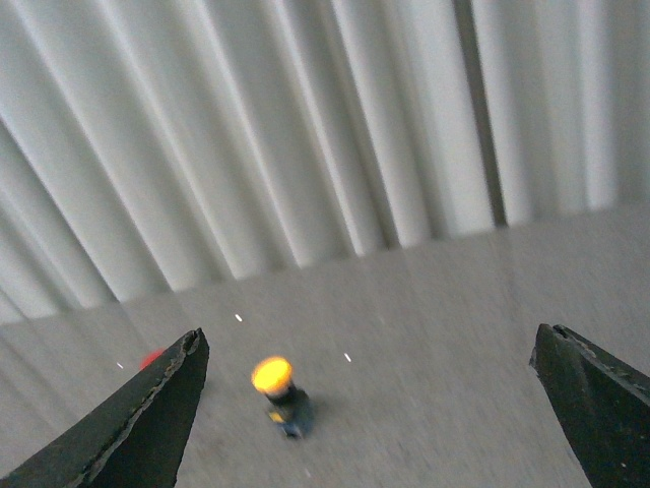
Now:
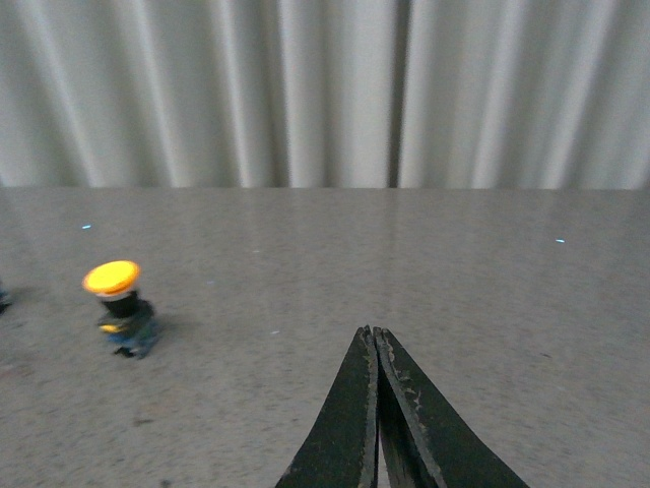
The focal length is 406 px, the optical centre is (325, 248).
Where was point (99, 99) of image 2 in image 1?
[229, 208]
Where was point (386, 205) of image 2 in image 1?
[498, 249]
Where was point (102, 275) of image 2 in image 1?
[264, 374]
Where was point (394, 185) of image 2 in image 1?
[502, 224]
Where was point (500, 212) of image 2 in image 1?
[628, 233]
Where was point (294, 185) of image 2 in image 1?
[403, 245]
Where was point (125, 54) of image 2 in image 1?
[243, 168]
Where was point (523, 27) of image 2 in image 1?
[607, 43]
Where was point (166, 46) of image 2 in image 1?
[273, 155]
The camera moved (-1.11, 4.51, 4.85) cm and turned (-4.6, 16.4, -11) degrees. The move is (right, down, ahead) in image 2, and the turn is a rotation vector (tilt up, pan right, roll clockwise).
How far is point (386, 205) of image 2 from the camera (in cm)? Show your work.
Same point in image 1: (498, 249)
Lens distortion: small
Without the rotation = (498, 249) rotated by (4.6, -16.4, 11) degrees = (373, 237)
Shift in y = 237 - 205 = 32 px
Pixels from centre = 237 - 248 = -11 px
Depth = (focal length * move down - pixels from centre * move ahead) / shift = (406 * 4.51 - (-11) * 4.85) / 32 = (1831.06 - (-53.35)) / 32 = 1884.41 / 32 = 58.9 cm
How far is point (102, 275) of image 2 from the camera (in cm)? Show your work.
Same point in image 1: (264, 374)
Lens distortion: small
Without the rotation = (264, 374) rotated by (4.6, -16.4, 11) degrees = (117, 323)
Shift in y = 323 - 275 = 48 px
Pixels from centre = 323 - 248 = 75 px
Depth = (focal length * move down - pixels from centre * move ahead) / shift = (406 * 4.51 - 75 * 4.85) / 48 = (1831.06 - 363.75) / 48 = 1467.31 / 48 = 30.6 cm
